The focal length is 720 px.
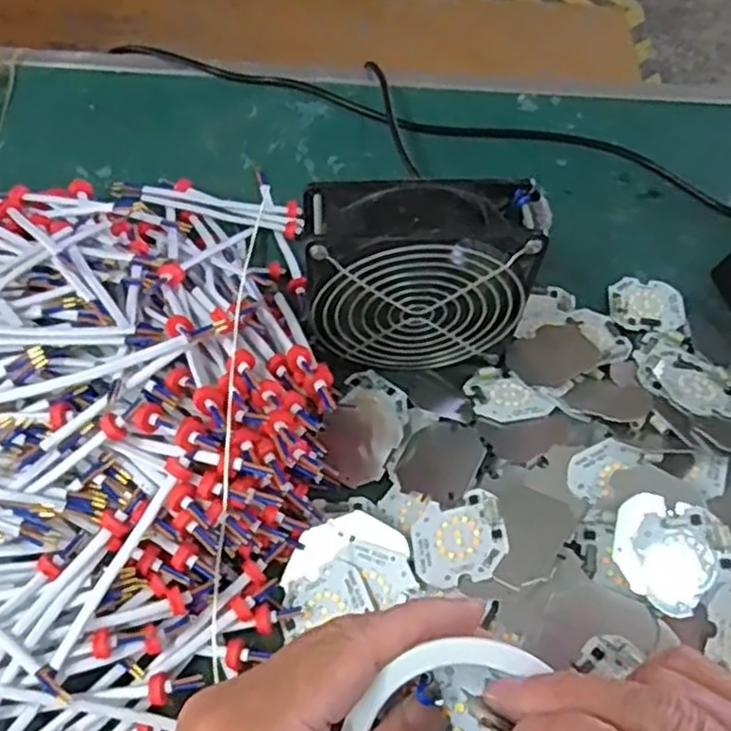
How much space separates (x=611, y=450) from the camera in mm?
375

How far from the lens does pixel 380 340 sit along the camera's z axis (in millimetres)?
411

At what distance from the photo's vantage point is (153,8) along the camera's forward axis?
1825mm

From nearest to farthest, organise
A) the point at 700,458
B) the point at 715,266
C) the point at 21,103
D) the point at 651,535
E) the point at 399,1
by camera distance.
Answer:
the point at 651,535, the point at 700,458, the point at 715,266, the point at 21,103, the point at 399,1

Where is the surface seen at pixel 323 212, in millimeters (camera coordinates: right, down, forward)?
(-21, -76, 361)

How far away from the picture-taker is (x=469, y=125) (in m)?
0.558

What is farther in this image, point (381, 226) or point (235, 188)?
point (235, 188)

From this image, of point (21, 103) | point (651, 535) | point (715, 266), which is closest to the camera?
point (651, 535)

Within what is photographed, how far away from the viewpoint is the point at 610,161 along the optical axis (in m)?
0.545

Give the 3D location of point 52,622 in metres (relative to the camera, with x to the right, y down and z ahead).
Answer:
(-0.142, 0.117, 0.329)

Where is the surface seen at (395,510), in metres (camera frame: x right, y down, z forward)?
(0.016, 0.078, 0.390)

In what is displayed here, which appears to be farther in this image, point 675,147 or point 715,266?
point 675,147

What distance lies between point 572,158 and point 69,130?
1.239 feet

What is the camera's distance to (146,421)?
335 millimetres

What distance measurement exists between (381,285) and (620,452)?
5.96 inches

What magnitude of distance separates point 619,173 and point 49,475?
0.437 m

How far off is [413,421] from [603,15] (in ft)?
5.990

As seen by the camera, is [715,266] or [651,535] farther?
[715,266]

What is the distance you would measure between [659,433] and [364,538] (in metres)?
0.165

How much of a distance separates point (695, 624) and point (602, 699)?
18.0 centimetres

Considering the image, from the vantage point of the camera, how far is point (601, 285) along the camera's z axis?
18.94 inches

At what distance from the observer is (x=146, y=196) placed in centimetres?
48.8

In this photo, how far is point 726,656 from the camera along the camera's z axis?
32.1cm
